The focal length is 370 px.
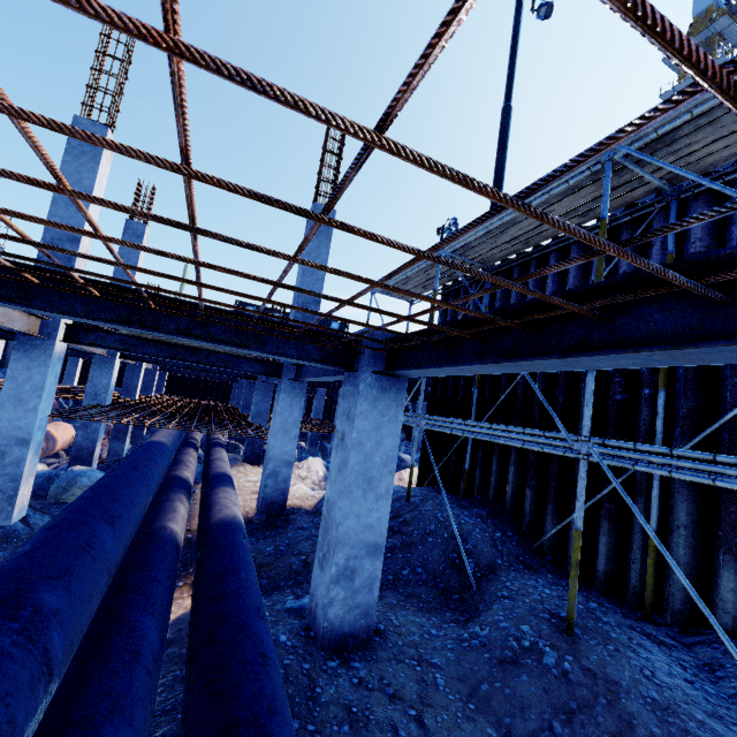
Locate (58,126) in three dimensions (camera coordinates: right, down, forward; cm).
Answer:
(-85, -66, 101)

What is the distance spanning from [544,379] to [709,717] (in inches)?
197

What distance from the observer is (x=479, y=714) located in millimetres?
3338

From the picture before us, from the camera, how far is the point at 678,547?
4859mm

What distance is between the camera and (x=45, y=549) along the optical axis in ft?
7.82

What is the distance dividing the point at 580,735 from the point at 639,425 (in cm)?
406

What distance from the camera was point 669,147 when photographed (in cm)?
485

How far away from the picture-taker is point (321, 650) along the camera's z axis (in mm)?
3873

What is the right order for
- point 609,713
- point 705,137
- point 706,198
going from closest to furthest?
1. point 609,713
2. point 705,137
3. point 706,198

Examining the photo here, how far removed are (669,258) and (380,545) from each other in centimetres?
580

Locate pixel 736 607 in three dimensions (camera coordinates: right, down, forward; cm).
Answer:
(428, 278, 429)

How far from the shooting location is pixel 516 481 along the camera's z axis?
7547mm

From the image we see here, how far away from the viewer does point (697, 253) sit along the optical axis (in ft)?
17.3

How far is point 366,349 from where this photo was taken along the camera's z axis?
4246mm

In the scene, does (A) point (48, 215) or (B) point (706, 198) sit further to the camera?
(A) point (48, 215)

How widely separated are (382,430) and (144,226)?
1221 cm

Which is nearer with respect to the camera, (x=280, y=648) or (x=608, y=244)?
(x=608, y=244)

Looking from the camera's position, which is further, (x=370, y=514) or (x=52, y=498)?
(x=52, y=498)

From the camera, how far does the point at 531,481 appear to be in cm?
715

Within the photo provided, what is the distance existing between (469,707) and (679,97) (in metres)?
4.54

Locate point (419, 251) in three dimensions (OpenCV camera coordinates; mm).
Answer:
(201, -458, 1443)

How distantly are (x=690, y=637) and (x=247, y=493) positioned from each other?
9.01 metres

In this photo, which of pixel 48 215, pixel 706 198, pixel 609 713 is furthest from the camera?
pixel 48 215
